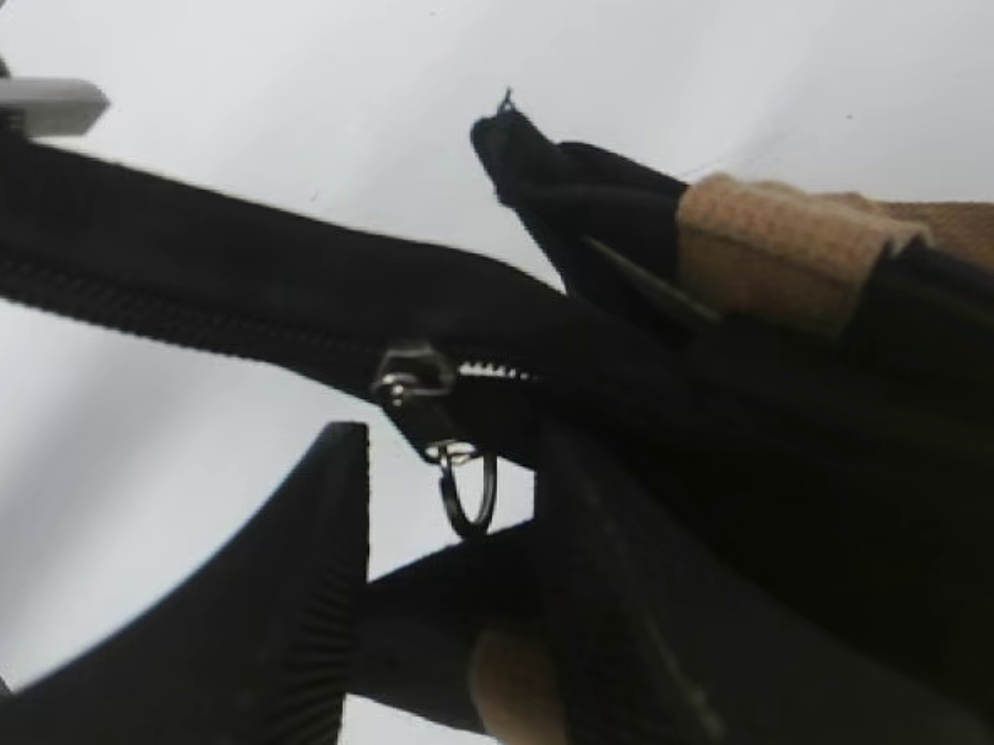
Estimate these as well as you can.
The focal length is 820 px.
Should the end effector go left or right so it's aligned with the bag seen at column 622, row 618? Right.
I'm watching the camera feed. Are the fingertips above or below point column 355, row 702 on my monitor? Above.
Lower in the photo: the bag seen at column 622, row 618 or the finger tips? The bag seen at column 622, row 618.
